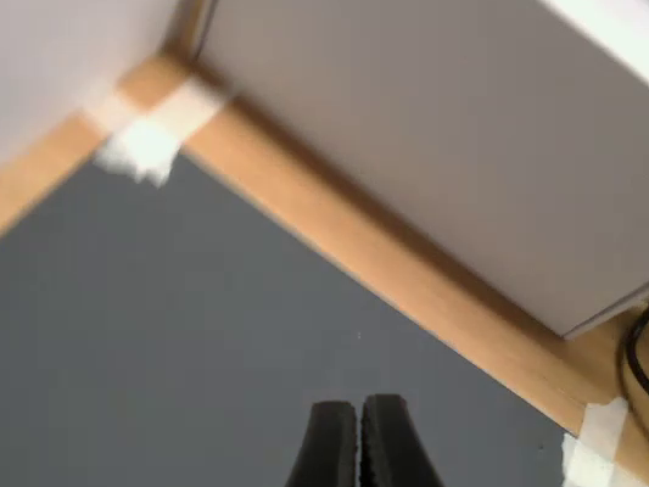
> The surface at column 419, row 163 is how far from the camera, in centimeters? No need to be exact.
50 centimeters.
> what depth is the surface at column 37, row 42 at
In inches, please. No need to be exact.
15 inches.
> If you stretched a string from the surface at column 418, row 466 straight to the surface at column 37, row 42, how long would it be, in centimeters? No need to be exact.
33 centimeters.
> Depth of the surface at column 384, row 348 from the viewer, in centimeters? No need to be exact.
47 centimeters.
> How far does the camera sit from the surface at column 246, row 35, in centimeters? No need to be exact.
50 centimeters.
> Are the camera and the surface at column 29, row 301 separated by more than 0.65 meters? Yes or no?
No.
